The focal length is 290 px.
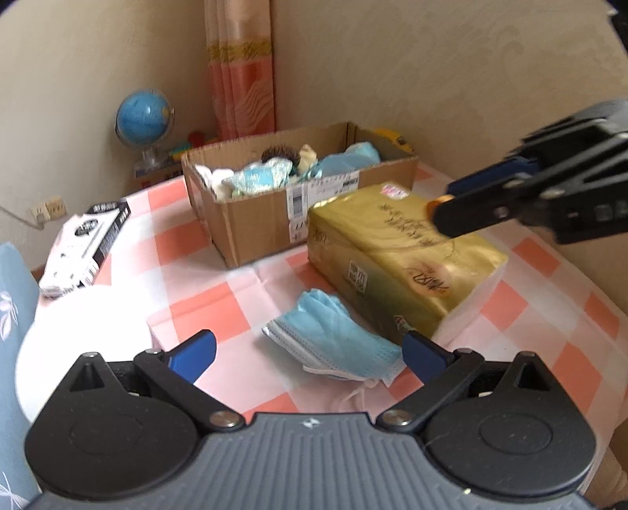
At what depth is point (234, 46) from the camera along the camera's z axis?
590mm

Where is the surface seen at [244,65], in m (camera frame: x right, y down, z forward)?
(-0.177, -0.532, 0.641)

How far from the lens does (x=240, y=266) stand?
255mm

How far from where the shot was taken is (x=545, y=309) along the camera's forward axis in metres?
0.21

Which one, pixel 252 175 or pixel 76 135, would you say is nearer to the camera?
pixel 252 175

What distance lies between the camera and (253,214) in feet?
0.73

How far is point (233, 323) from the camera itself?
21.0 cm

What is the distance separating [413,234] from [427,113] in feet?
1.04

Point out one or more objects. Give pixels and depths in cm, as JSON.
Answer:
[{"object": "gold tissue pack", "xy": [400, 255], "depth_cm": 17.5}]

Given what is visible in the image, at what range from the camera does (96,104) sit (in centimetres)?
74.1

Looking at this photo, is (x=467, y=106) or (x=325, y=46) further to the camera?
(x=325, y=46)

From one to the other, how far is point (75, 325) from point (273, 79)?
83.9cm

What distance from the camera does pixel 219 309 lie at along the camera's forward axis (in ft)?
0.72

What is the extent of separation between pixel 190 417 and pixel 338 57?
0.64 meters

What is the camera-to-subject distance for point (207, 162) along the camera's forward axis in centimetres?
30.0

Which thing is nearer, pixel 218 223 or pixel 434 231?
pixel 434 231

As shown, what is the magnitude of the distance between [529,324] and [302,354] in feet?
0.65

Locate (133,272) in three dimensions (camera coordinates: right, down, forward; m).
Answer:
(-0.174, 0.008, 0.251)
